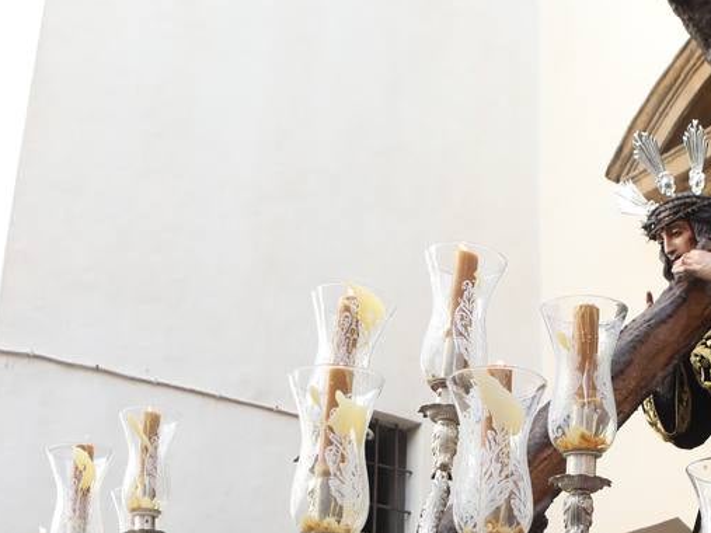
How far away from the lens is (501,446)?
1.77 meters

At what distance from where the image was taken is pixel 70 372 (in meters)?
6.92

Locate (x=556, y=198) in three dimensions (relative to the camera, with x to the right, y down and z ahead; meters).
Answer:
(1.37, -0.46, 9.13)

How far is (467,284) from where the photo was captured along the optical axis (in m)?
2.14

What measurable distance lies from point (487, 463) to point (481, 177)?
24.1ft

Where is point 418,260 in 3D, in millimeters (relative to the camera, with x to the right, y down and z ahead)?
(400, -36, 8375)

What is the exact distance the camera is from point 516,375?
2.10 metres

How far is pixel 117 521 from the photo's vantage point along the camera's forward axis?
242 inches

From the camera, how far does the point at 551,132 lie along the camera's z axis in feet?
30.7

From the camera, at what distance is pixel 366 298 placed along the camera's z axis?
220 cm

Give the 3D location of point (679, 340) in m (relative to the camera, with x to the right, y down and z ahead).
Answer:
(0.59, 0.13, 2.40)

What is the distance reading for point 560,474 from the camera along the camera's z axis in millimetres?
2052

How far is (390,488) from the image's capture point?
803cm
